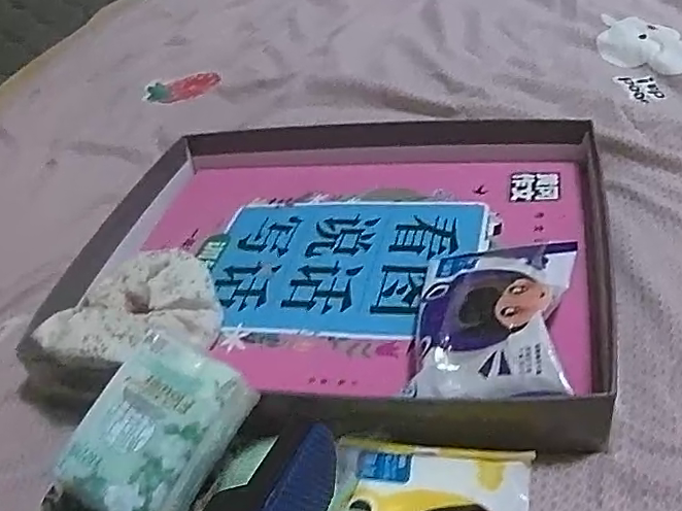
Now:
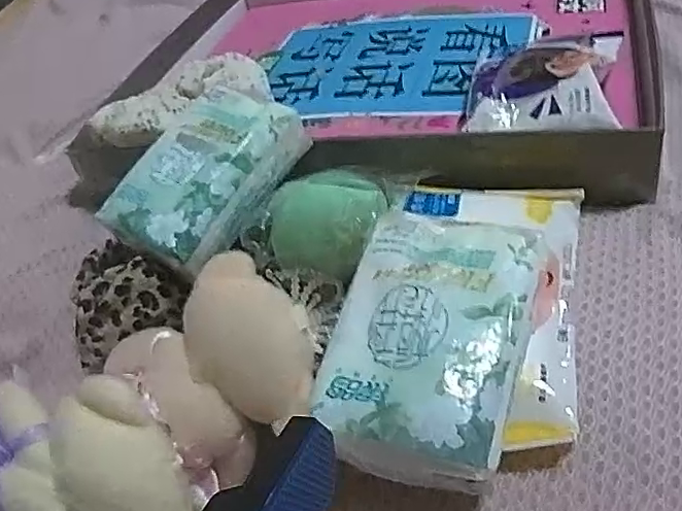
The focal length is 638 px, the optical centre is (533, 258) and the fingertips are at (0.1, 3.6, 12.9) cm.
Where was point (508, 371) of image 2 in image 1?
out of view
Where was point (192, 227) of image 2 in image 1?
[148, 503]
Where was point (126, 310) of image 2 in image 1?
out of view
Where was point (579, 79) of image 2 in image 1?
[529, 333]
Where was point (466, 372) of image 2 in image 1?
out of view
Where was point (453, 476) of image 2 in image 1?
out of view
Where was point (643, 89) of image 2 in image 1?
[596, 322]
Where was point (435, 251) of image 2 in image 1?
out of view
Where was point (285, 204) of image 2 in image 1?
[237, 480]
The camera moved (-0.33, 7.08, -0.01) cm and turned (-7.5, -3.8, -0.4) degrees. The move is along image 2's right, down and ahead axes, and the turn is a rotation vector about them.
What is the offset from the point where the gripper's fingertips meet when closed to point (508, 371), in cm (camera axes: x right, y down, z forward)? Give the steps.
In image 1: out of view, so can't triangulate
Depth by eye: about 16.9 cm
Right of the camera = (x - centre x) * depth / focal length = (508 - 533) * 16.9 / 638 = -0.7 cm
Down from the camera = (y - centre y) * depth / focal length = (371 - 258) * 16.9 / 638 = 3.0 cm
Offset = (right, down, depth) - fingertips = (-0.7, 3.0, 16.9) - (0.1, 3.6, 12.9) = (-0.8, -0.6, 4.0) cm
Between the fingers? no
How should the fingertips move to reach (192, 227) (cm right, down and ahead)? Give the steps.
In image 1: (148, 503)
Lens distortion: too large to triangulate
Depth by eye: about 19.9 cm
Right of the camera: about -11.9 cm
Down from the camera: about -1.1 cm
Offset = (right, down, depth) - fingertips = (-11.9, -1.1, 19.9) - (0.1, 3.6, 12.9) = (-12.0, -4.7, 7.0) cm
Between the fingers? no
